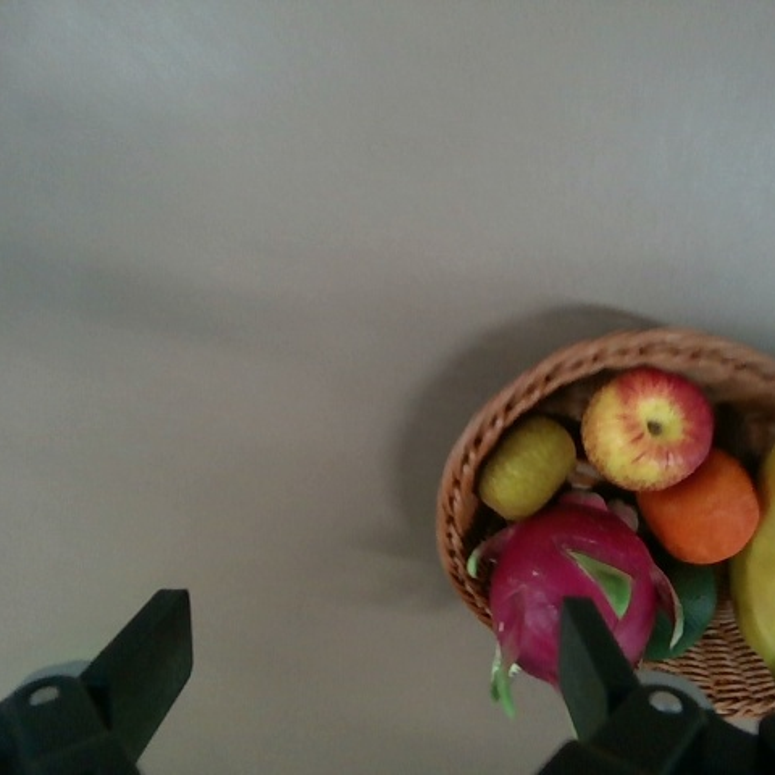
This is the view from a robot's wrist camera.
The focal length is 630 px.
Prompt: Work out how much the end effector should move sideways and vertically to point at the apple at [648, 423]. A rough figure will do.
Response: Roughly 0.14 m to the right and 0.03 m up.

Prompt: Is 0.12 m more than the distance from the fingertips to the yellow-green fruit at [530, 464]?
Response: No

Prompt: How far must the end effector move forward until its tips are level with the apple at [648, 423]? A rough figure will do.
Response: Roughly 0.19 m.

